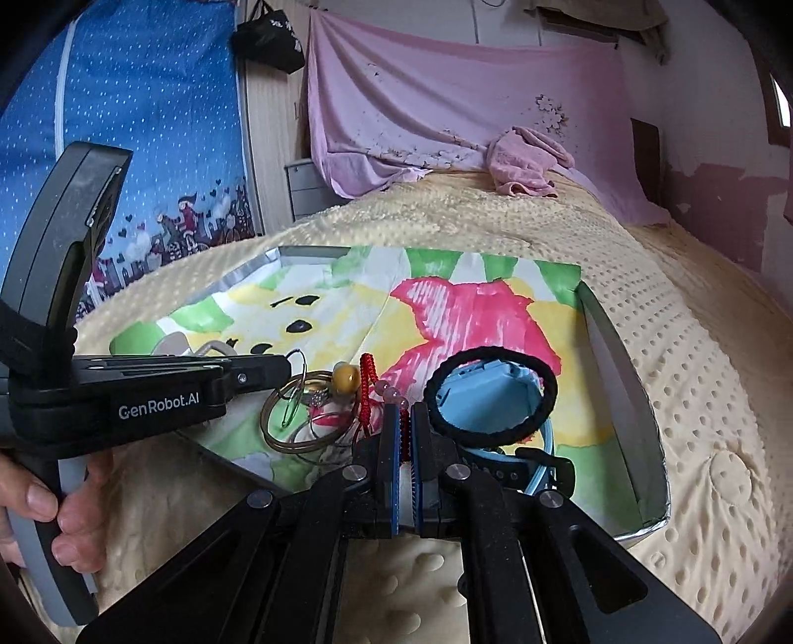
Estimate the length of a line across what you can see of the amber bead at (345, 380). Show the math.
True span ≈ 2.0 cm
Edges: (345, 361), (345, 397)
Apparent span = 397 - 361 = 36 px
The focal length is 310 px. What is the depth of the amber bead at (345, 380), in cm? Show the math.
Distance from the camera = focal length * true span / apparent span = 310 * 2.0 / 36 = 17.2 cm
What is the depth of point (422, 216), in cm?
57.9
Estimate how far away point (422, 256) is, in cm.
30.0
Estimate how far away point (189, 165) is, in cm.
70.1
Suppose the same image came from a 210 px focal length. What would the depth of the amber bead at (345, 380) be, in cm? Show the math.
Distance from the camera = focal length * true span / apparent span = 210 * 2.0 / 36 = 11.7 cm
